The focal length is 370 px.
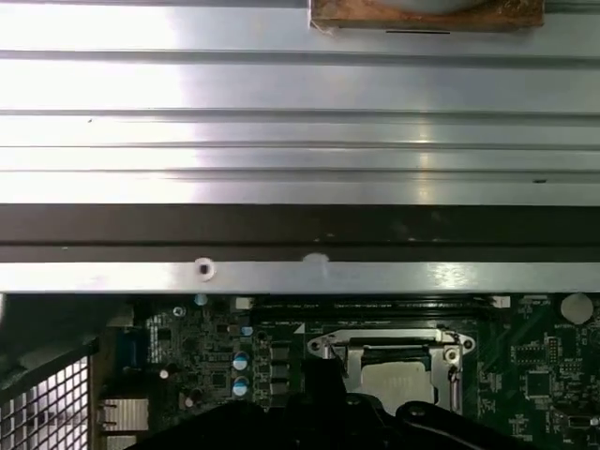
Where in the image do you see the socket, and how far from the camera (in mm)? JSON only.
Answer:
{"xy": [374, 340], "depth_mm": 223}

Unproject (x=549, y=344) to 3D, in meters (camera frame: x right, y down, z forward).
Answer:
(0.157, 0.072, 0.229)

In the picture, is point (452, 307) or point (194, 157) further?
point (194, 157)

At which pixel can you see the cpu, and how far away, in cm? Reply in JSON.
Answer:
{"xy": [398, 380], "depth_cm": 21.7}

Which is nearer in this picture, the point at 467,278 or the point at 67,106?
the point at 467,278

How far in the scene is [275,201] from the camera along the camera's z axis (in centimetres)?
26.0

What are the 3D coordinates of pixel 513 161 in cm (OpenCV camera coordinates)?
(15.4, -4.8, 26.4)

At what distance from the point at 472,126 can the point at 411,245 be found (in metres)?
0.22

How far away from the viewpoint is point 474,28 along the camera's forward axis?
0.25 metres

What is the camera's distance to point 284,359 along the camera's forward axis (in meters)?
0.22

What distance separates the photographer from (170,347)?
0.730ft

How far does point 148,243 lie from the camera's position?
0.251 feet

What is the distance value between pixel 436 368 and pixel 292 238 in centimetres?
18.5

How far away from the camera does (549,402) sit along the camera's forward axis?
0.23 m

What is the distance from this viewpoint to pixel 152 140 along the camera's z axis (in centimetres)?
25.1

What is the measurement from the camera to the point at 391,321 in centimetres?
22.6

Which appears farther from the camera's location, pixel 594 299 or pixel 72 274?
pixel 594 299

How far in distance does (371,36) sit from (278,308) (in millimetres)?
192

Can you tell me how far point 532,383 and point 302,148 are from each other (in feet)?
0.69
